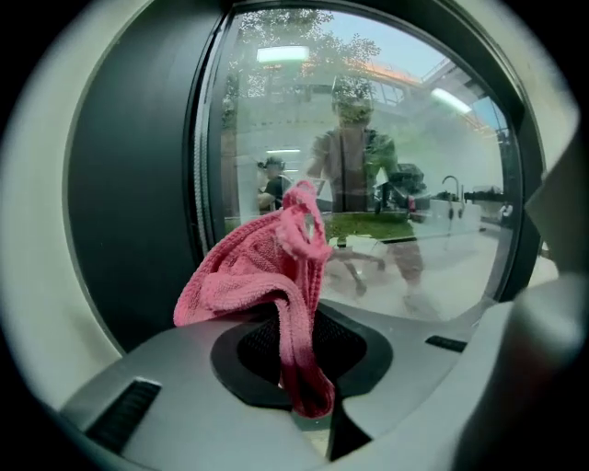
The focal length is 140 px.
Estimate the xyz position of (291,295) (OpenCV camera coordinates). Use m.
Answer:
(-0.003, 0.039, 0.082)

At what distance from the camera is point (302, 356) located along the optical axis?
76 millimetres

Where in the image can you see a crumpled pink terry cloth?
(254, 275)

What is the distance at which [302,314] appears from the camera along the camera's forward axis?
8.1 cm

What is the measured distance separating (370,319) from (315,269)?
0.151 ft

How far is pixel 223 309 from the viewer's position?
70mm

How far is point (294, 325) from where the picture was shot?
0.079 meters

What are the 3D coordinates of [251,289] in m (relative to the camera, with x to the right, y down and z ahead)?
(-0.026, 0.034, 0.077)

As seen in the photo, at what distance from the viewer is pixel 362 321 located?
0.064 meters

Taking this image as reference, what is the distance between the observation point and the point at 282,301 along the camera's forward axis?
8.2cm

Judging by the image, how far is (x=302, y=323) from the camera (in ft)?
0.259

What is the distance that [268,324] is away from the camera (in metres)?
0.073

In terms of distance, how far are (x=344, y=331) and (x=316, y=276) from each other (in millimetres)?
39
